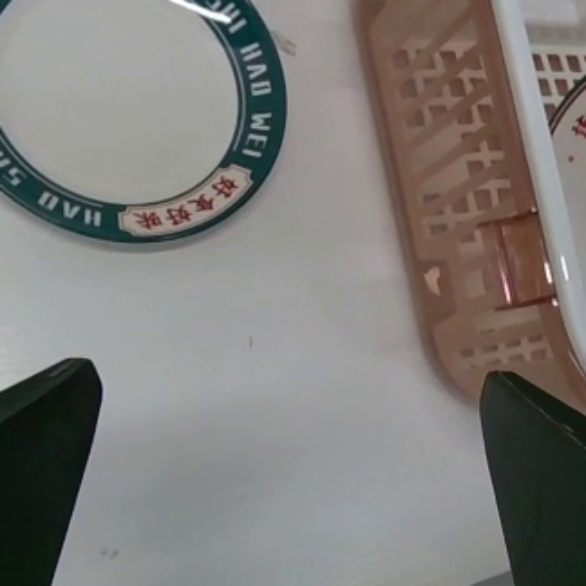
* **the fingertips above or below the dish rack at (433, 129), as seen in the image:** below
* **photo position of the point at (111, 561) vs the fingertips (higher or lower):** lower
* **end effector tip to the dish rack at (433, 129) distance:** 31.1 centimetres
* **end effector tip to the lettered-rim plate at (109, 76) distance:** 33.0 centimetres
